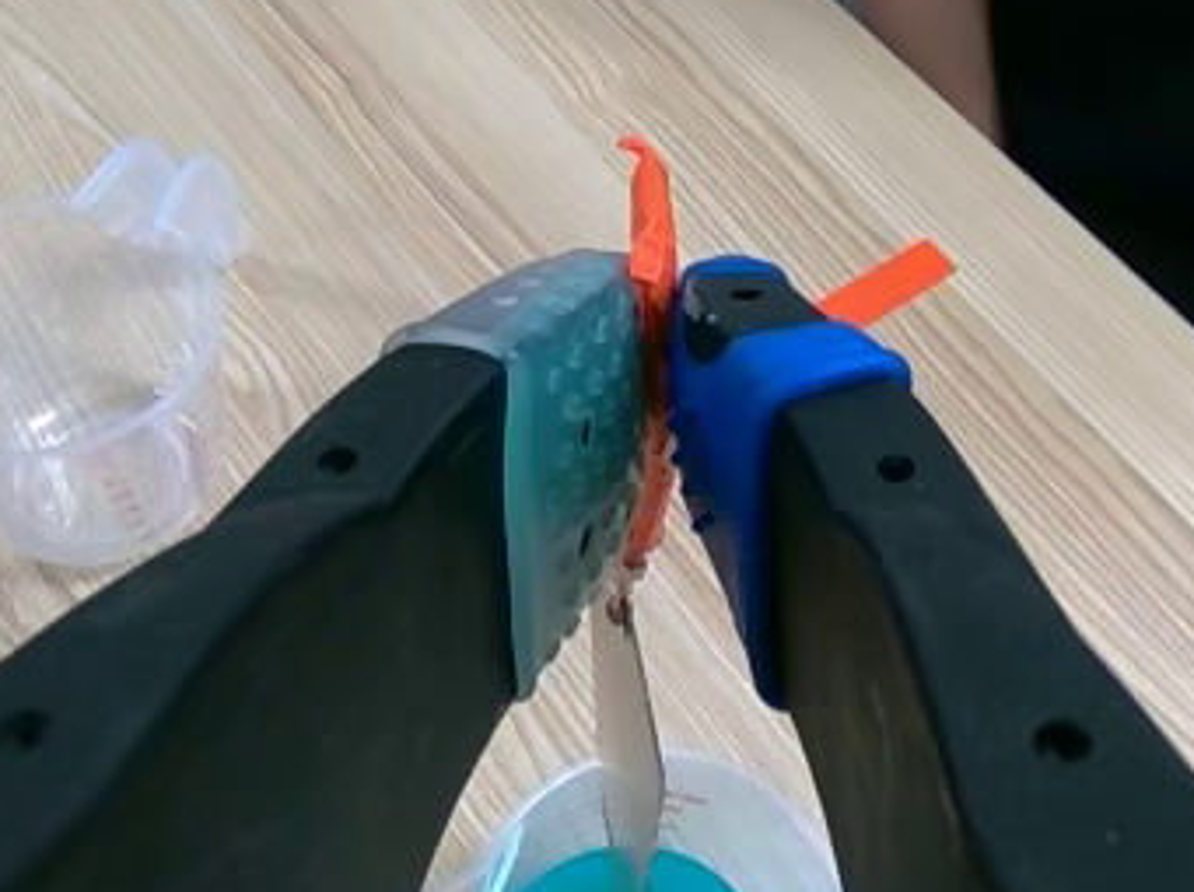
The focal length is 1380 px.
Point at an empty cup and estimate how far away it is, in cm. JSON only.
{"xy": [47, 358], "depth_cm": 44.9}
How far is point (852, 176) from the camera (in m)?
0.586
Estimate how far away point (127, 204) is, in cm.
42.3
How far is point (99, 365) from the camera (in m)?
0.471
